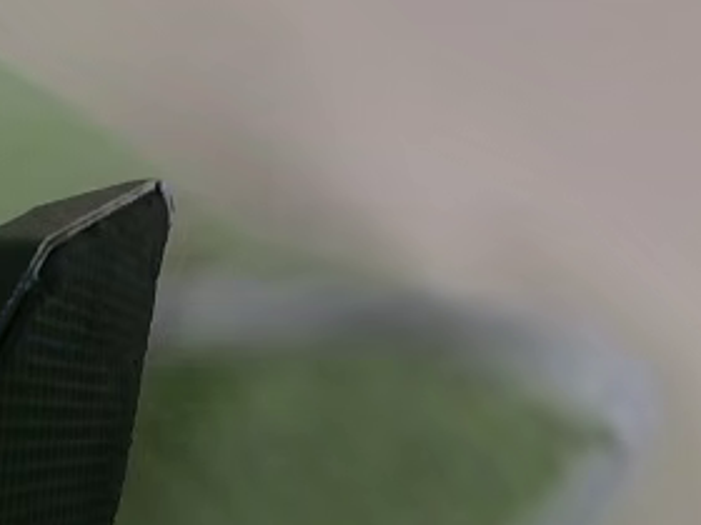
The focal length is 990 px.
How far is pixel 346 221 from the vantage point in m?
0.173

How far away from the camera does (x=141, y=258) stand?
9.7cm

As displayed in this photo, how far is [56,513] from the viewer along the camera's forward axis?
0.247ft

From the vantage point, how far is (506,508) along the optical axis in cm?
14.9

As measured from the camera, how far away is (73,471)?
0.079 m

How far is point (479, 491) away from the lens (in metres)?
0.149

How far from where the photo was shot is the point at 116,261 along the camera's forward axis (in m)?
0.090

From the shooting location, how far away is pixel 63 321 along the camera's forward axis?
7.7 centimetres
